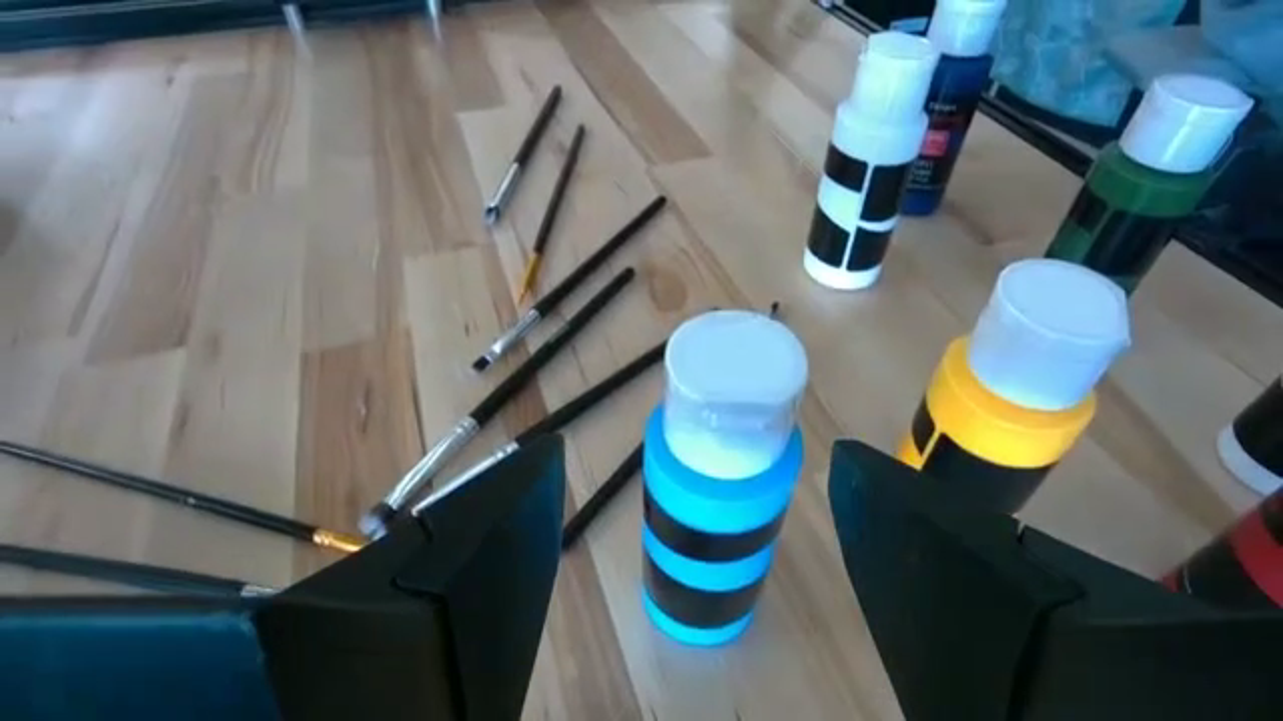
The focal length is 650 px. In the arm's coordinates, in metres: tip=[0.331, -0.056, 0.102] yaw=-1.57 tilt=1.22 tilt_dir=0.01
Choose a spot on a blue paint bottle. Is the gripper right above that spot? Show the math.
Blue paint bottle: at (724, 481)
Where the gripper would land: (696, 709)
Error right in the picture ≈ 0.005 m
Error up in the picture ≈ 0.013 m
Picture right, in the arm's axes = (cos(yaw), sin(yaw)) = (cos(-1.57), sin(-1.57)) = (0.001, -1.000)
Picture up, in the arm's axes = (-sin(yaw), cos(yaw)) = (1.000, 0.001)
Move = error right × picture right + error up × picture up = 0.005 × (0.001, -1.000) + 0.013 × (1.000, 0.001) = (0.013, -0.005) m
Goal = tip + move = (0.331, -0.056) + (0.013, -0.005) = (0.344, -0.061) m
Distance to move = √(0.013² + (-0.005)²) = 0.014 m
Lined up (within 0.02 m)? 0.014 < 0.02, so yes
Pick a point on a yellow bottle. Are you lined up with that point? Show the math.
Yellow bottle: at (1021, 391)
Where the gripper would land: (696, 709)
Error right in the picture ≈ 0.070 m
Error up in the picture ≈ 0.031 m
Picture right, in the arm's axes = (cos(yaw), sin(yaw)) = (cos(-1.57), sin(-1.57)) = (0.001, -1.000)
Picture up, in the arm's axes = (-sin(yaw), cos(yaw)) = (1.000, 0.001)
Move = error right × picture right + error up × picture up = 0.070 × (0.001, -1.000) + 0.031 × (1.000, 0.001) = (0.031, -0.070) m
Goal = tip + move = (0.331, -0.056) + (0.031, -0.070) = (0.362, -0.126) m
Distance to move = √(0.031² + (-0.070)²) = 0.077 m
Lined up (within 0.02 m)? 0.077 ≥ 0.02, so no
